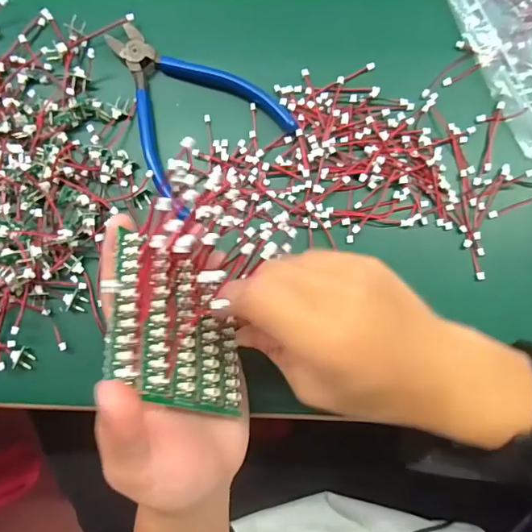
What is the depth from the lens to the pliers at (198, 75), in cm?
31.5
